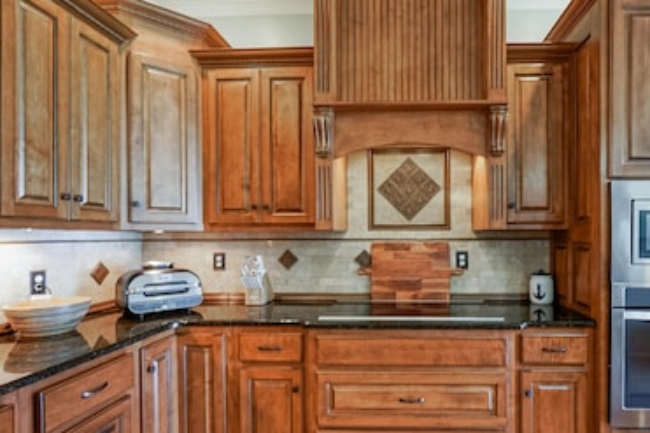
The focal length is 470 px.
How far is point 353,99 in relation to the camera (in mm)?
2688

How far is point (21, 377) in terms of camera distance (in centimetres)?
161

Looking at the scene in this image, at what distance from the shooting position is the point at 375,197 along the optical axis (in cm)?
309

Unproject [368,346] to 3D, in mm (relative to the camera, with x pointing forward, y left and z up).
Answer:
(2372, -237, -657)

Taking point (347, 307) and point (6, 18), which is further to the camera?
point (347, 307)

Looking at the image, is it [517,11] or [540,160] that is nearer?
[540,160]

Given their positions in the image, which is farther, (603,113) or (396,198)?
(396,198)

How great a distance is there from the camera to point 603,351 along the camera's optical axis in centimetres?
214

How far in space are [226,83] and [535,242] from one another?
6.98 feet

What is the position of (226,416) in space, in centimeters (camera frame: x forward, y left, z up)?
(256, 49, -105)

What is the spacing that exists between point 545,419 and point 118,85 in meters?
2.76

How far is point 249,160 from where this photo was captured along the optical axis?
291 cm

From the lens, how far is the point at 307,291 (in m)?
3.15

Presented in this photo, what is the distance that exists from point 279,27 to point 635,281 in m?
2.68

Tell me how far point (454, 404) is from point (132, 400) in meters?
1.48

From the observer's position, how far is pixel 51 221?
85.3 inches

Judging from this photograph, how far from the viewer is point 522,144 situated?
2581 millimetres

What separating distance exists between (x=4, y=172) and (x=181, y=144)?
1046mm

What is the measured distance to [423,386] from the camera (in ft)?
7.59

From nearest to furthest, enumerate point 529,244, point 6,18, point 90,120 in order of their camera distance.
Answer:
point 6,18 → point 90,120 → point 529,244

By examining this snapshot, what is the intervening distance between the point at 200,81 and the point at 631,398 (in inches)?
115

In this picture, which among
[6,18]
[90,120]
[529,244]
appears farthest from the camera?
[529,244]

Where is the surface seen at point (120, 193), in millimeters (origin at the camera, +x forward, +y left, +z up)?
(2623, 1011, 110)
